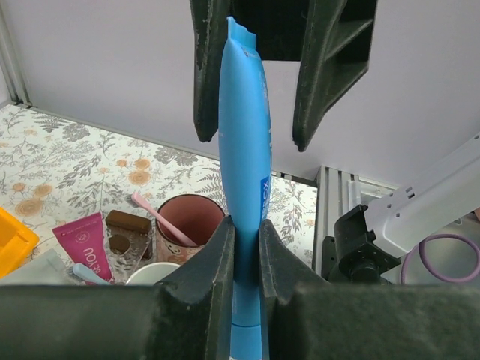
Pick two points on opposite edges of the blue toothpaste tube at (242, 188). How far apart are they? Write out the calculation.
Actual span ≈ 1.9 cm
Edge pixels: (223, 188), (271, 188)
Apparent span = 271 − 223 = 48 px
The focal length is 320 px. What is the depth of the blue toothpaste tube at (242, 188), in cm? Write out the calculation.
Distance from the camera = focal length × actual span / apparent span = 320 × 1.9 / 48 = 12.7 cm
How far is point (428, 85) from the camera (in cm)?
60.4
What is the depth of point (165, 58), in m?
0.66
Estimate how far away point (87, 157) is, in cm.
63.4
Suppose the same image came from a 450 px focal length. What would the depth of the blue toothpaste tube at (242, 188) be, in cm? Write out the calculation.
Distance from the camera = focal length × actual span / apparent span = 450 × 1.9 / 48 = 17.8 cm
